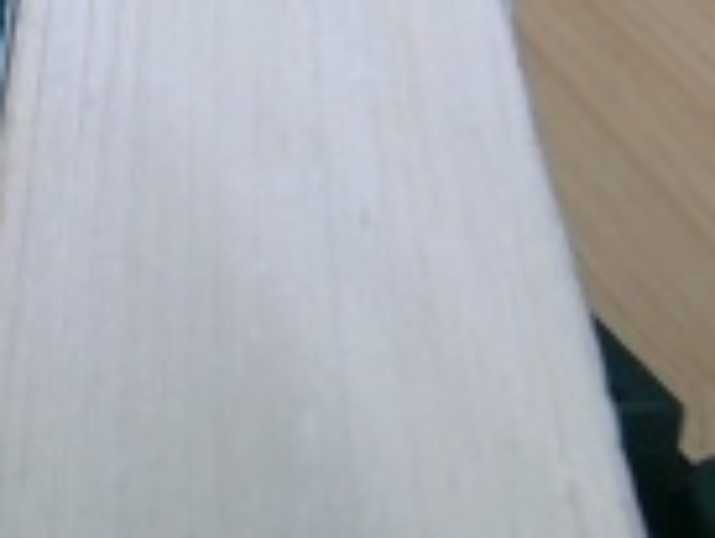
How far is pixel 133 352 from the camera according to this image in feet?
0.241

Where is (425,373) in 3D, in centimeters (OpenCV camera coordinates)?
(0.4, 0.7, 7.7)

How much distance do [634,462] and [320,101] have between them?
0.033 meters

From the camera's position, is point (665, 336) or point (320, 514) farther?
point (665, 336)

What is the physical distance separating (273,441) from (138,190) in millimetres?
21

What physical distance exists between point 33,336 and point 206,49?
0.028 meters

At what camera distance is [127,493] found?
68mm

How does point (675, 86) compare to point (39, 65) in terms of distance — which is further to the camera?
point (675, 86)

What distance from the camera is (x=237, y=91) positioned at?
86 millimetres

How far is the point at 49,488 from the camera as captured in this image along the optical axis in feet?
0.221

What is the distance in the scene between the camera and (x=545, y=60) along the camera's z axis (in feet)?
1.545

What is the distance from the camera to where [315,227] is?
8.1cm

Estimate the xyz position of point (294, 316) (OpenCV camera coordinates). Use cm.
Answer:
(-0.4, 0.3, 7.7)

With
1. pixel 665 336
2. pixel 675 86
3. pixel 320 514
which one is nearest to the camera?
pixel 320 514

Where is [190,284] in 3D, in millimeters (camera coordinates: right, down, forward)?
(-12, 1, 77)

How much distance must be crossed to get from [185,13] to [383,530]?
43 mm

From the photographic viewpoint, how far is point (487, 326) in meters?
0.079

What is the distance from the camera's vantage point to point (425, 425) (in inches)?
2.94

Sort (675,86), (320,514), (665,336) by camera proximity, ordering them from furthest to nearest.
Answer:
(675,86) > (665,336) > (320,514)

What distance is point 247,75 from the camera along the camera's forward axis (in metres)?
0.087
